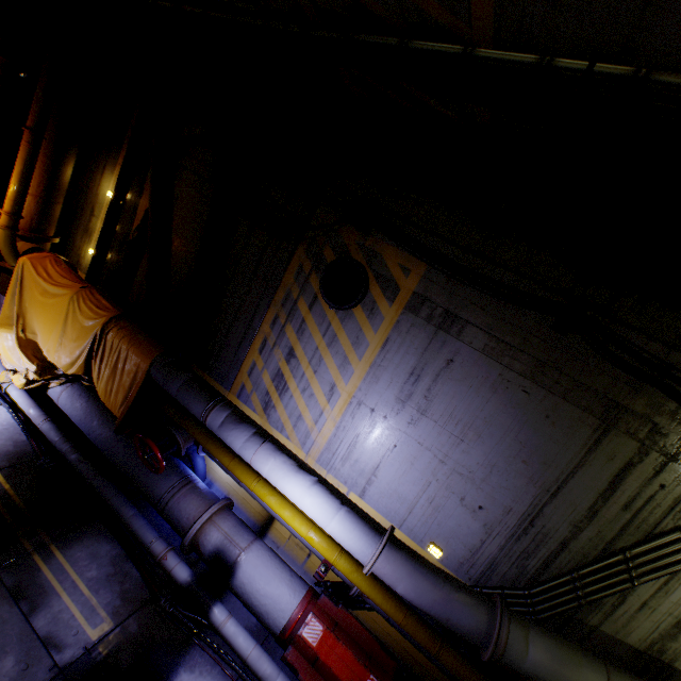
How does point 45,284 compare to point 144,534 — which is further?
point 45,284

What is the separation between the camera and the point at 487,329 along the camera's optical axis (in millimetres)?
4625

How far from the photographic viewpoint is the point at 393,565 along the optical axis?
158 inches

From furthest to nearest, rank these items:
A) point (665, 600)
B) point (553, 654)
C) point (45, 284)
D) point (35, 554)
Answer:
point (45, 284) > point (35, 554) > point (665, 600) > point (553, 654)

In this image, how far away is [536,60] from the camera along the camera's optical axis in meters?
2.45

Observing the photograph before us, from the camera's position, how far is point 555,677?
3.39m

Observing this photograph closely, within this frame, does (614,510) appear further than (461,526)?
No

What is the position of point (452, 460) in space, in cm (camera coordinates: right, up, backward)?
(160, -171, -487)

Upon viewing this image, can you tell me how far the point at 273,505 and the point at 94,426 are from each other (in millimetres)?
3696

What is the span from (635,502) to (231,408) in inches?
210

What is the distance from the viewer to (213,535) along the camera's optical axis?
510cm

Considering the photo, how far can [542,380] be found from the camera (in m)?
4.40

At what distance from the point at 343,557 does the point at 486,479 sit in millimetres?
2200

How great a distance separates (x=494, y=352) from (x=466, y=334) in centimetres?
43

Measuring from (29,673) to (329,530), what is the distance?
3327 mm

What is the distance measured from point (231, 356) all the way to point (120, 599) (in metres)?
3.70

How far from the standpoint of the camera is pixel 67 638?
152 inches

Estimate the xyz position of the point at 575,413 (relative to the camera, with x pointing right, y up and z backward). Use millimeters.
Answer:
(2945, -915, -4273)

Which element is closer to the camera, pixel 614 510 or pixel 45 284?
pixel 614 510

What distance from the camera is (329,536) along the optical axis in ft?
15.1

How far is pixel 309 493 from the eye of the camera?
4434mm

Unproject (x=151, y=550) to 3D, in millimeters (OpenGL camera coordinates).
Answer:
(-2724, -3030, -4910)

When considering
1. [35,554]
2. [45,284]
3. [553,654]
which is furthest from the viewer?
[45,284]
